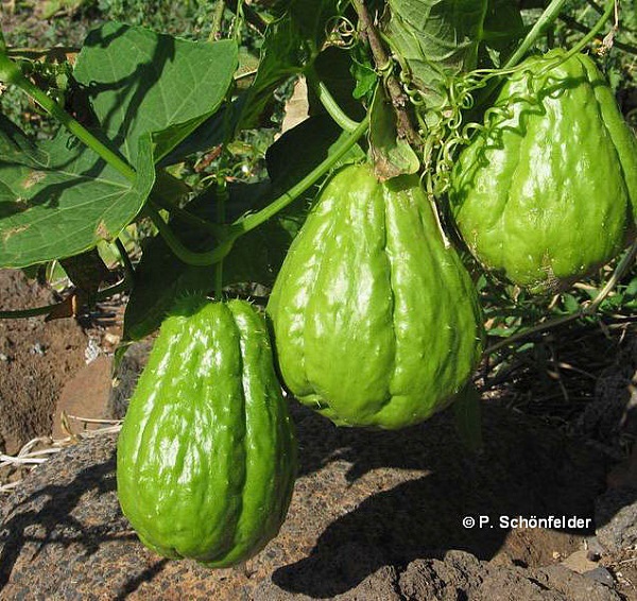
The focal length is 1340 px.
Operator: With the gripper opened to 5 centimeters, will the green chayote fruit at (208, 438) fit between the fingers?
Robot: Nope.
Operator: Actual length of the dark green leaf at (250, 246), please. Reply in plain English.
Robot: Approximately 17.4 centimeters.
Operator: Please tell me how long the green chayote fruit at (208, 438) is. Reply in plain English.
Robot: It's about 13.0 centimeters long.
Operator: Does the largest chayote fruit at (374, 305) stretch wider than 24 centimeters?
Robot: Nope.
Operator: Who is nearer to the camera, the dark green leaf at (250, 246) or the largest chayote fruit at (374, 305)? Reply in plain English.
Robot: It looks like the largest chayote fruit is nearer.
